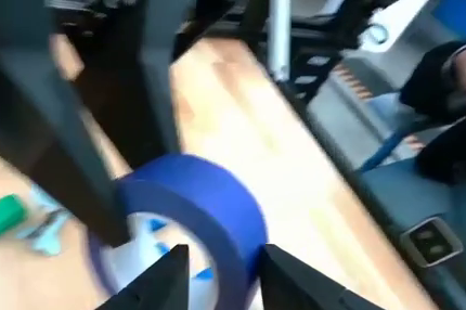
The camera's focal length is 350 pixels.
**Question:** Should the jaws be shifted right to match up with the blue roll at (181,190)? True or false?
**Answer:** False.

